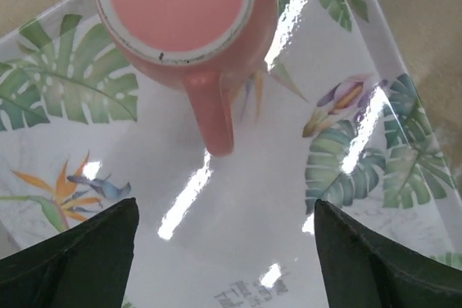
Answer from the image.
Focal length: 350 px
Prompt: Imagine arms parked at each side of the frame. Which arm, left or right, would need to stretch less to reach the leaf-print tray at pixel x=49, y=134?
A. left B. right
Response: A

Prompt: Which side should I shove the leaf-print tray at pixel x=49, y=134 from, left or right, so it slides out of the frame across the more distant side edge?
A. left B. right
Response: A

